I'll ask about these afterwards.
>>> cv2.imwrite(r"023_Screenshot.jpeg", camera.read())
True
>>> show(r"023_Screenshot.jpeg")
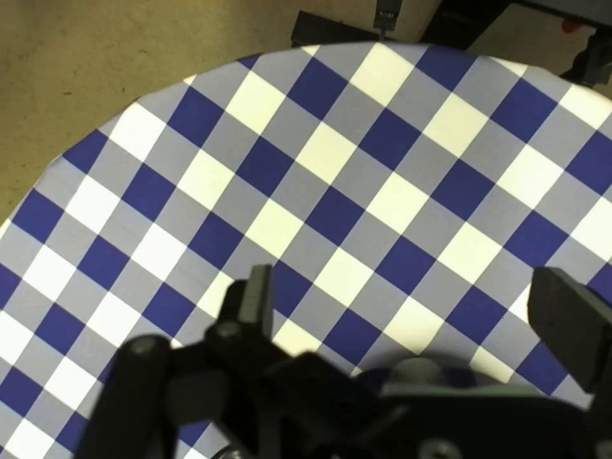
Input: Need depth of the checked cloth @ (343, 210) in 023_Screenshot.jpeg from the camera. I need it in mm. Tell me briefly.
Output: It's roughly 441 mm from the lens.
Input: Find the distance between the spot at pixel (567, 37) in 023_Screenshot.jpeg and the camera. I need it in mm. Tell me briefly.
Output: The spot at pixel (567, 37) in 023_Screenshot.jpeg sits about 1112 mm away.
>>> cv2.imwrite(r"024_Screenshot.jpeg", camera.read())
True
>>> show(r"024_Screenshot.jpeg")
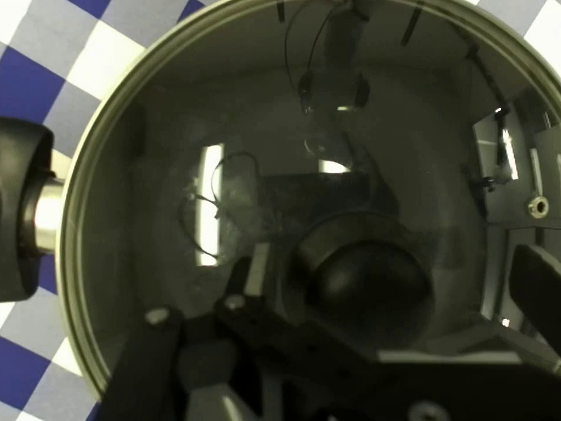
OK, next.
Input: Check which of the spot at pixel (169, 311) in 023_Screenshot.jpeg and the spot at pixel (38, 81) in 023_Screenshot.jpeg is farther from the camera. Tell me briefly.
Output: Looks like the spot at pixel (38, 81) in 023_Screenshot.jpeg.
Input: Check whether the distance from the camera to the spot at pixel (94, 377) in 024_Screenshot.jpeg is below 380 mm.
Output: yes
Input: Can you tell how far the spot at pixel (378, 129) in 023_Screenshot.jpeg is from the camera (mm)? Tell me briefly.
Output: Somewhere near 429 mm.
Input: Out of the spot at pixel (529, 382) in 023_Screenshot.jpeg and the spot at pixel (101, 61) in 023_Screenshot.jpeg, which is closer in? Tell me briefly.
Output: Closer: the spot at pixel (529, 382) in 023_Screenshot.jpeg
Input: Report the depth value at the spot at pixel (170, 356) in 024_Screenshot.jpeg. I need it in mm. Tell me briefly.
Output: Approximately 96 mm.
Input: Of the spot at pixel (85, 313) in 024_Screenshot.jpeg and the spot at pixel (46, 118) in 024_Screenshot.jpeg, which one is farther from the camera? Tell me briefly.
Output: It's the spot at pixel (46, 118) in 024_Screenshot.jpeg.
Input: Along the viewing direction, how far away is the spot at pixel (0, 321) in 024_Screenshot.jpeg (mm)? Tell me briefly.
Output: Maybe 310 mm.
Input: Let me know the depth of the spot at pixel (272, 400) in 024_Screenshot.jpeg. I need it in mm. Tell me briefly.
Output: About 98 mm from the camera.
